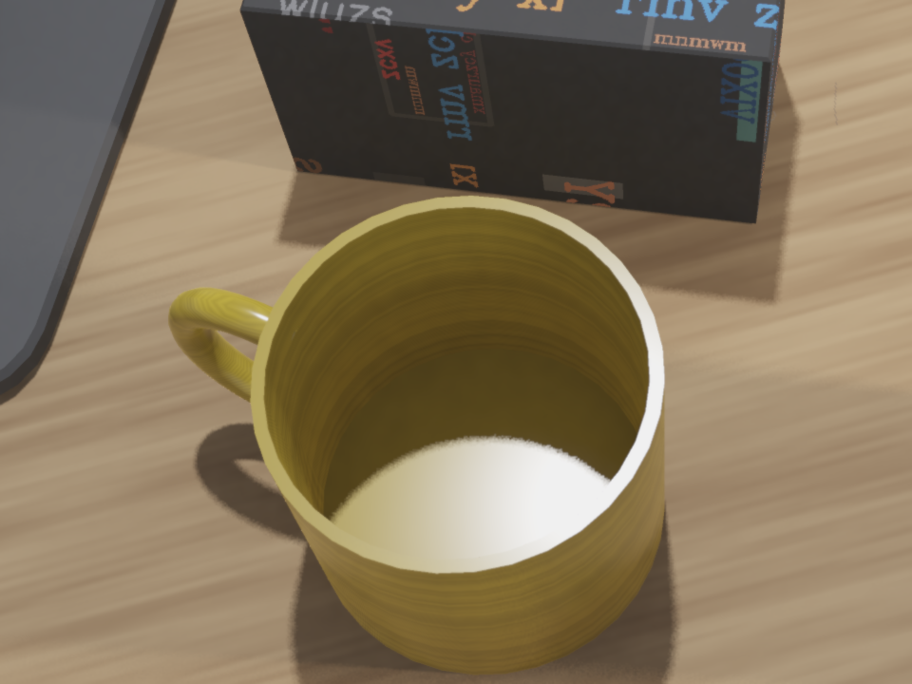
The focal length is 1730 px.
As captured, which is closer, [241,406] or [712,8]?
[712,8]

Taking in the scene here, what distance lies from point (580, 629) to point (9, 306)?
0.18 meters

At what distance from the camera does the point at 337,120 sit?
0.47 metres

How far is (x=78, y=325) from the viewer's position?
1.605 ft

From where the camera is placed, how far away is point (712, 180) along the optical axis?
0.46 meters

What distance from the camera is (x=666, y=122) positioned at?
0.44 meters

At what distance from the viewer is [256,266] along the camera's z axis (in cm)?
49.1

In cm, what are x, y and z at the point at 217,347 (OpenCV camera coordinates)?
(-6.1, 0.1, 43.8)

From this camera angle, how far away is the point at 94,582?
45.4 centimetres

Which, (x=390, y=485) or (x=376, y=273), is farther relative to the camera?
(x=390, y=485)

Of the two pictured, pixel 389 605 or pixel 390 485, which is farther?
pixel 390 485

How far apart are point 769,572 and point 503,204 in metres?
0.12

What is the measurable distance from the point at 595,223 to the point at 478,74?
66mm

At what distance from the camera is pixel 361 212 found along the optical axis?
49.6 centimetres

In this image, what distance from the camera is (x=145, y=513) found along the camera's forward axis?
1.513ft

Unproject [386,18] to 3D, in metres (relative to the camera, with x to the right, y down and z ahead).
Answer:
(-0.017, -0.080, 0.428)

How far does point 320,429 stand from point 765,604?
0.12 meters
